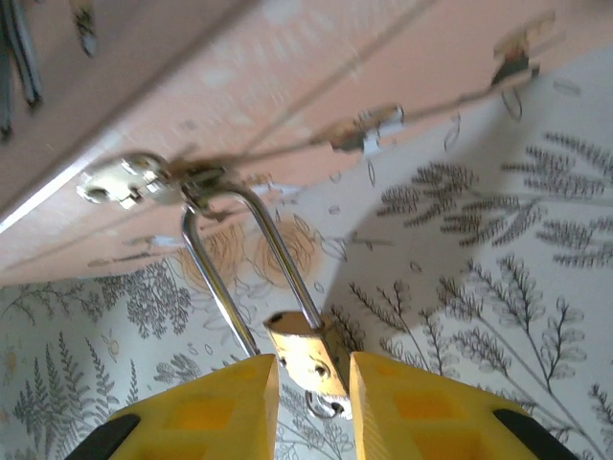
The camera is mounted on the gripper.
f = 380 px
Prompt: Is the gripper lined up with the pink box at x=287, y=67 to within 4.2 centimeters? Yes or no?
Response: No.

Prompt: I need to center on the round metal hasp at x=124, y=180. Shift left or right?
Response: Pretty sure it's left.

Prompt: In this image, is the tiny brass padlock at x=311, y=359 less than 5 centimeters from the tips of the fingers? Yes or no?
Response: Yes.

